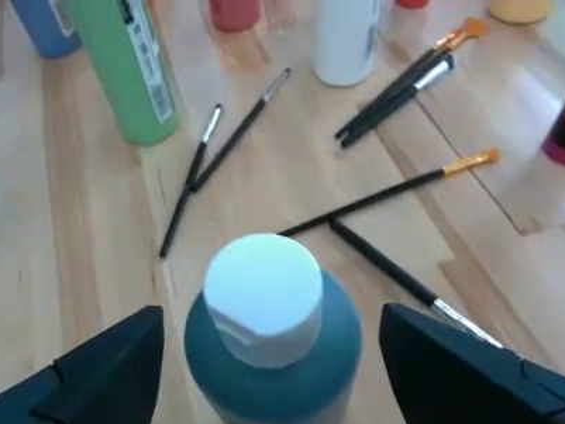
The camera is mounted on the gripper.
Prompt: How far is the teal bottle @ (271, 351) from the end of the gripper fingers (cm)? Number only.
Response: 1.1

